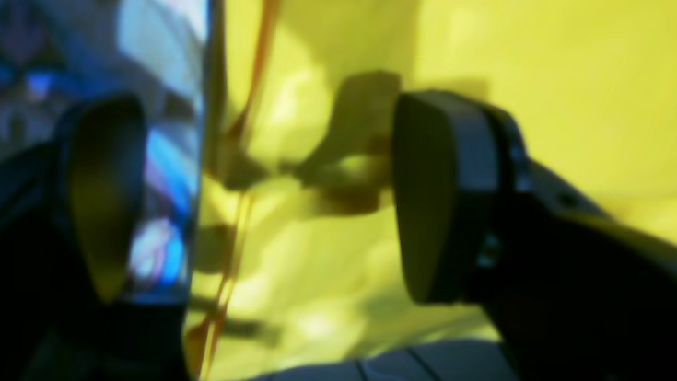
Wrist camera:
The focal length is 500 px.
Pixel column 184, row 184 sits 12.8 cm from the camera.
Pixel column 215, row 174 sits 12.9 cm from the camera.
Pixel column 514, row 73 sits 14.4 cm from the camera.
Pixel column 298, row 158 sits 13.4 cm from the camera.
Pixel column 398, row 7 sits 12.3 cm from the camera.
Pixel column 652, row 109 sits 15.4 cm from the camera.
